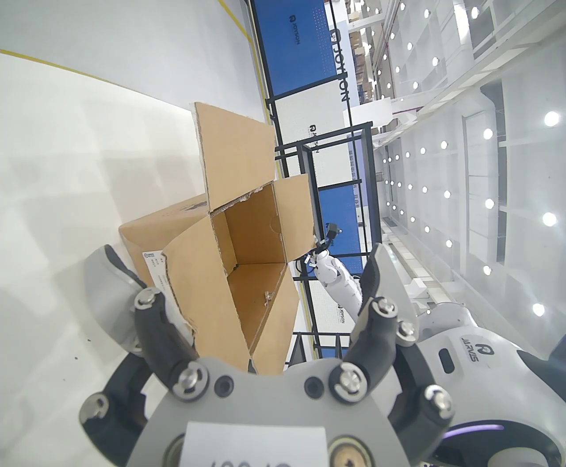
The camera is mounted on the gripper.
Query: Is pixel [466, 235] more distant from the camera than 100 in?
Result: yes
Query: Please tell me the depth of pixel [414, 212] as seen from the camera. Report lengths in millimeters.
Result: 5676
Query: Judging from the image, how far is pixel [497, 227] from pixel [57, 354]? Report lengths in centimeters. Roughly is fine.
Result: 545
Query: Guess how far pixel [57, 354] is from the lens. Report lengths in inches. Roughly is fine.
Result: 9
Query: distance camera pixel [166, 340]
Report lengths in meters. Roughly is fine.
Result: 0.07
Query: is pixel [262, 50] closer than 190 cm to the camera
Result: no
